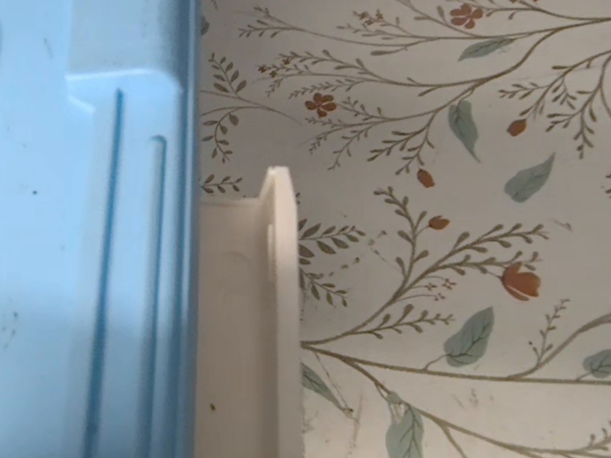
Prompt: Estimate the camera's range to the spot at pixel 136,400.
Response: 9.5cm, roughly.

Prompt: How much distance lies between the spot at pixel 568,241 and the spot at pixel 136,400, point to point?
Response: Roughly 26.1cm.

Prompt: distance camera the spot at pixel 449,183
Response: It's roughly 32.3cm from the lens.

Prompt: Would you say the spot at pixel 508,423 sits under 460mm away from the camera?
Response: Yes

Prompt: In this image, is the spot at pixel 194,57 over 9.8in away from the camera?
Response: No

